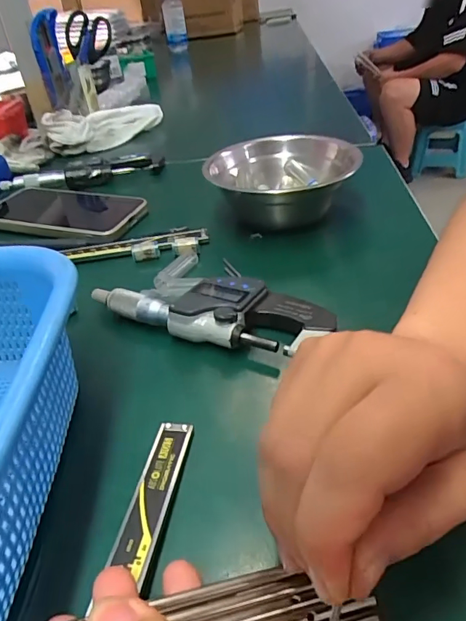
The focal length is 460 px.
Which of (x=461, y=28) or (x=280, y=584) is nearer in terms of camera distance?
(x=280, y=584)

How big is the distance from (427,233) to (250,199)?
0.135 meters

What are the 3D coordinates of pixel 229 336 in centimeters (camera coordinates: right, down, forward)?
(-0.2, 1.5, 26.2)

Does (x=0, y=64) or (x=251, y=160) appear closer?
(x=251, y=160)

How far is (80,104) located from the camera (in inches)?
23.86

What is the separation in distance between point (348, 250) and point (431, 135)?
1899mm

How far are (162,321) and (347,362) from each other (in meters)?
0.160

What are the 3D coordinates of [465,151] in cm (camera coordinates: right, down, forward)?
(104.6, -71.5, 208.7)

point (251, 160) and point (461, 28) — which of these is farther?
point (461, 28)

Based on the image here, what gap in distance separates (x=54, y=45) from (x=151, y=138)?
0.163 metres

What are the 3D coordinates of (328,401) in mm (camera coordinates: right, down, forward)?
(29, 28, 141)

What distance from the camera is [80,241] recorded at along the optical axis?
0.384 m

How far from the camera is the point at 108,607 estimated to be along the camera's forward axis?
0.446 feet

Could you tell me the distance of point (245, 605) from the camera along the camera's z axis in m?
0.150

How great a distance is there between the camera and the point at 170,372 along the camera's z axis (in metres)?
0.274

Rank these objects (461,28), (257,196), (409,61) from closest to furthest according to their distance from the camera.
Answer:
(257,196) → (461,28) → (409,61)

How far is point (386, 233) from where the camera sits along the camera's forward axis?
0.365 metres

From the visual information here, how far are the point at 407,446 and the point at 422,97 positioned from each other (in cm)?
192.9

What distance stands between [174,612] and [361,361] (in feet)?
0.326

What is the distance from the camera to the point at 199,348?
27.3 cm

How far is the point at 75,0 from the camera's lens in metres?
1.337

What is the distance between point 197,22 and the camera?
1.436 meters

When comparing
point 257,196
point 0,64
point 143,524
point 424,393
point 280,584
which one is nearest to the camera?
point 424,393
